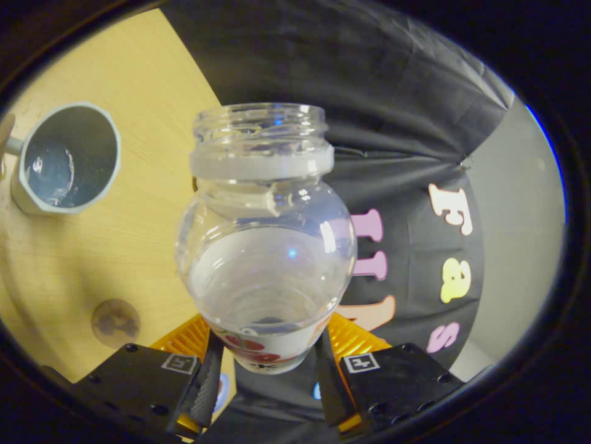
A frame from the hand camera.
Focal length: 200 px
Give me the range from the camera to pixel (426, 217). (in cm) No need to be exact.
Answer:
It's 91cm away.
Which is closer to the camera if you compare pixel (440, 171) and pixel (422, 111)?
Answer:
Going with pixel (422, 111).
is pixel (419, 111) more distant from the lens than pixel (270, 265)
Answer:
Yep
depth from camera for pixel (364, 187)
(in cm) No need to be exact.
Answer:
I'd estimate 97cm.
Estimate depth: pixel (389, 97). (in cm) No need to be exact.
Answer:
Maybe 68cm.
